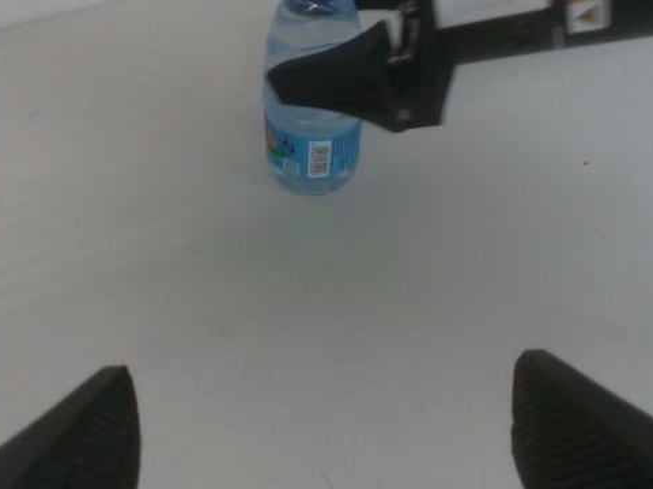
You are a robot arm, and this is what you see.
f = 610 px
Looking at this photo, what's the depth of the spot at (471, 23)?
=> The depth of the spot at (471, 23) is 290 mm.
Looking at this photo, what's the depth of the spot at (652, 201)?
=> The depth of the spot at (652, 201) is 429 mm.
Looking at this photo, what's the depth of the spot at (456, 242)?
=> The depth of the spot at (456, 242) is 406 mm.
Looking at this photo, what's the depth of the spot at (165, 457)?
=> The depth of the spot at (165, 457) is 318 mm.
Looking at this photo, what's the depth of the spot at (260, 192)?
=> The depth of the spot at (260, 192) is 431 mm.
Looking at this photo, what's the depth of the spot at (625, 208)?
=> The depth of the spot at (625, 208) is 425 mm.
